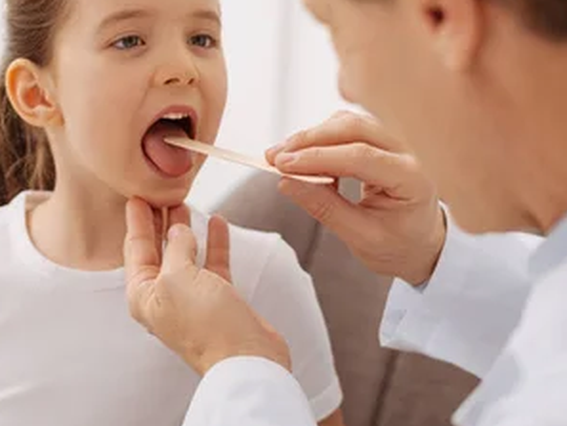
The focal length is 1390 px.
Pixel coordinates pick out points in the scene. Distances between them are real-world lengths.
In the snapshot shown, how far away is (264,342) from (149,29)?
1.17 ft

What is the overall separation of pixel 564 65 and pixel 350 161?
432 millimetres

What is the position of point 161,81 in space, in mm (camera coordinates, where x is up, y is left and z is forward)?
(118, 109, 1243)

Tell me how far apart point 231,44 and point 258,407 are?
1.51 meters

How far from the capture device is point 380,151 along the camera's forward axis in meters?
1.18

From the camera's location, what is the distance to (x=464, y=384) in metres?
1.49

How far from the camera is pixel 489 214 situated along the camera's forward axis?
0.84m

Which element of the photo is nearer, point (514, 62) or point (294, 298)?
point (514, 62)

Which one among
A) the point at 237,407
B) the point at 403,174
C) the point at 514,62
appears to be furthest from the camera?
the point at 403,174

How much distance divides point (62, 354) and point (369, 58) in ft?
2.05

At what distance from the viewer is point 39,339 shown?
4.37 ft

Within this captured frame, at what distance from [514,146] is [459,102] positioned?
40 mm

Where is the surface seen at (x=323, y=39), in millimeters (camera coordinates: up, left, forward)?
(275, -64, 2207)

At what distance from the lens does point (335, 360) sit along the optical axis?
5.34 feet

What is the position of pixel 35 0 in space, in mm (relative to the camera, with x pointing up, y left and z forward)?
(202, 237, 1315)

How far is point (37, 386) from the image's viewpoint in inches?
52.2

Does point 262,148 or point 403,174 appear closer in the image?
point 403,174

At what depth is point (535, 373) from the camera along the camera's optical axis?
743 millimetres

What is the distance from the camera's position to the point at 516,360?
32.6 inches

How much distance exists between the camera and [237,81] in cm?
239

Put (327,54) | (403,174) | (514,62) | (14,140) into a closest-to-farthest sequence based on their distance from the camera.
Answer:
1. (514,62)
2. (403,174)
3. (14,140)
4. (327,54)

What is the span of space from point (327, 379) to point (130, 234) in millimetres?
261

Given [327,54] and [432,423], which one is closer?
[432,423]
